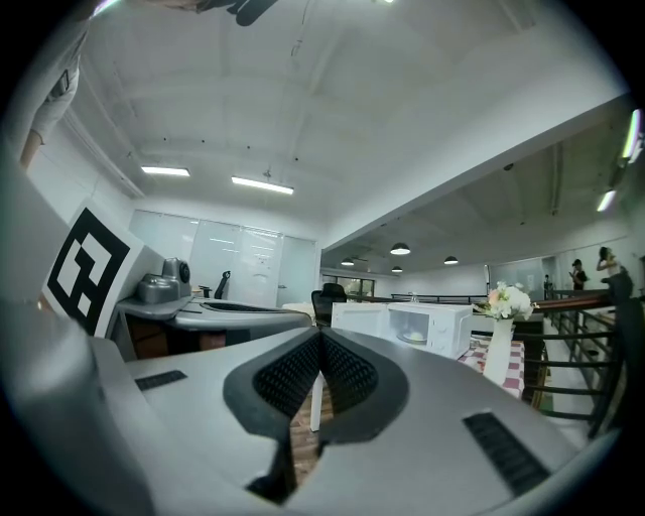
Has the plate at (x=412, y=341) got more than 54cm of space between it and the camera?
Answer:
yes
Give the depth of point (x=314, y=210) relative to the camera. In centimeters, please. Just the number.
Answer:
431
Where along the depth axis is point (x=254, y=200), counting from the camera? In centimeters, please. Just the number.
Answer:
376
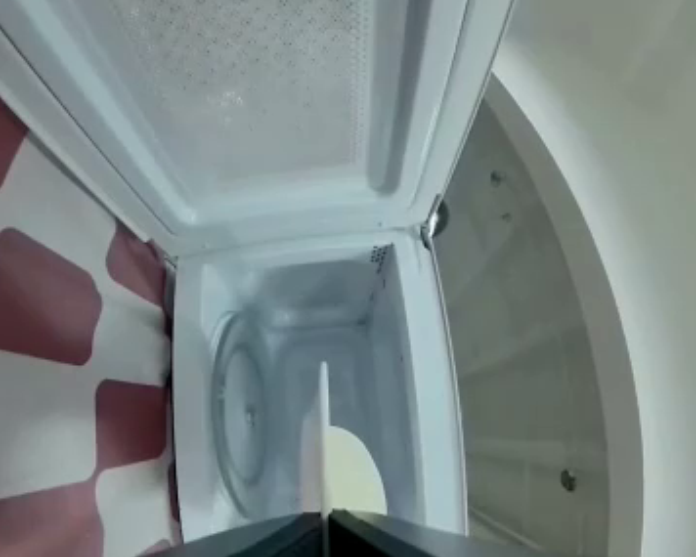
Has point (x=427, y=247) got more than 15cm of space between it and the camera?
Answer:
yes
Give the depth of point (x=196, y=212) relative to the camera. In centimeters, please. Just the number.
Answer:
22
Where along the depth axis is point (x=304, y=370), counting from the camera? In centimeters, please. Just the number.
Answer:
48
